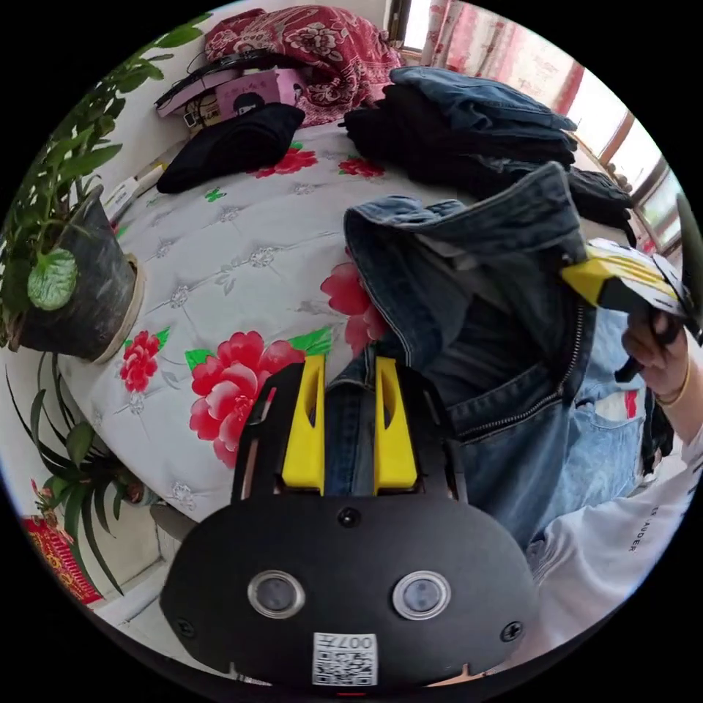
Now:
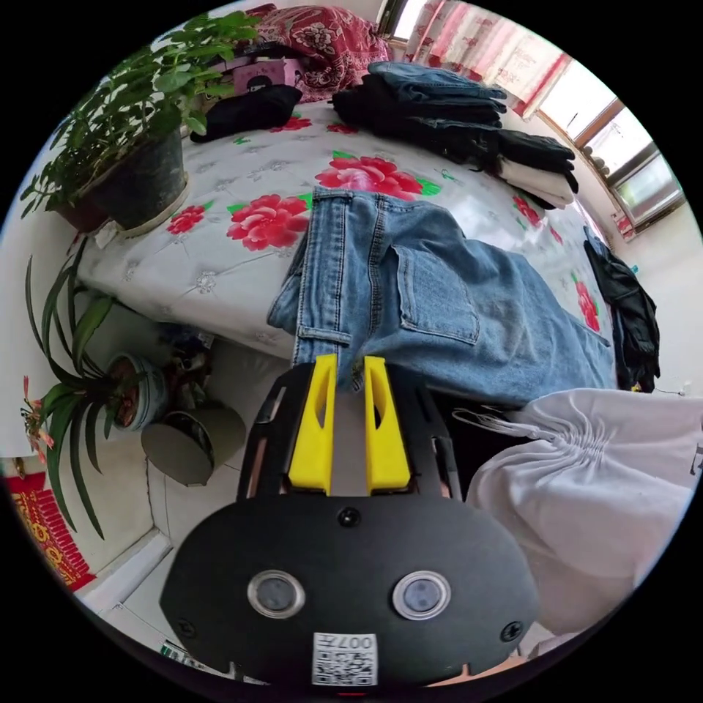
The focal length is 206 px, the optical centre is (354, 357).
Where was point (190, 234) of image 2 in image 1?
[145, 401]
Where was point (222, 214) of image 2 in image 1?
[179, 369]
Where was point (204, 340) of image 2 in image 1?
hidden
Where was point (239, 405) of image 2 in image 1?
hidden
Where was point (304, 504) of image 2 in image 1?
on the gripper
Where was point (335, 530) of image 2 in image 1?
on the gripper
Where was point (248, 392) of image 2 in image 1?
hidden
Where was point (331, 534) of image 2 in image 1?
on the gripper
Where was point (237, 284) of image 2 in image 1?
hidden
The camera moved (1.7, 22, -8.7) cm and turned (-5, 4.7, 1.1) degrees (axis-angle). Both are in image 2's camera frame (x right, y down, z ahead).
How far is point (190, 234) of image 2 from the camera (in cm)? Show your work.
Match in image 1: (145, 401)
Lens distortion: too large to triangulate
Depth by eye ≈ 21.8 cm
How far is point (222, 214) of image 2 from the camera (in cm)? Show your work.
Match in image 1: (179, 369)
Lens distortion: too large to triangulate
Depth by eye ≈ 23.3 cm
